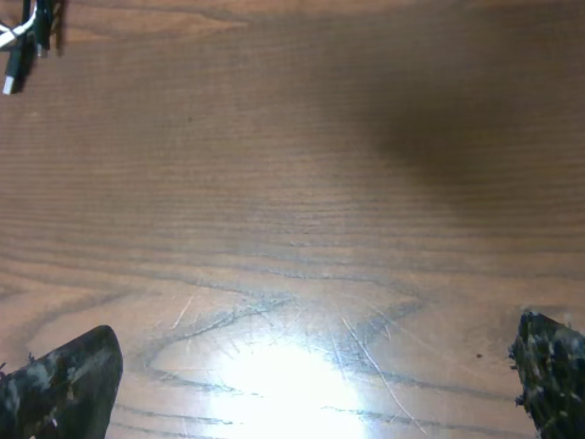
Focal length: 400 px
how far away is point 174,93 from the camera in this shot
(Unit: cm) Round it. 27cm or so.
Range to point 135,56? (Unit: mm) Around 273mm.
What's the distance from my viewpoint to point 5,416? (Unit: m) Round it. 0.06m from the camera.
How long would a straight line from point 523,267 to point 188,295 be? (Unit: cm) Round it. Close to 20cm.
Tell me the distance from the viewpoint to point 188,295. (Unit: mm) Roughly 260mm from the viewpoint.
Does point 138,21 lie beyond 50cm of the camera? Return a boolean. False
